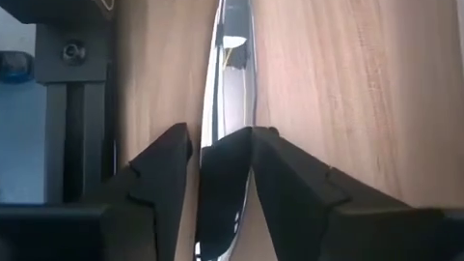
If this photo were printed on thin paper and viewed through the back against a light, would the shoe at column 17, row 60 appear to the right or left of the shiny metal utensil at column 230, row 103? right
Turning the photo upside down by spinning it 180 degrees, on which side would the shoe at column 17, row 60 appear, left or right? right
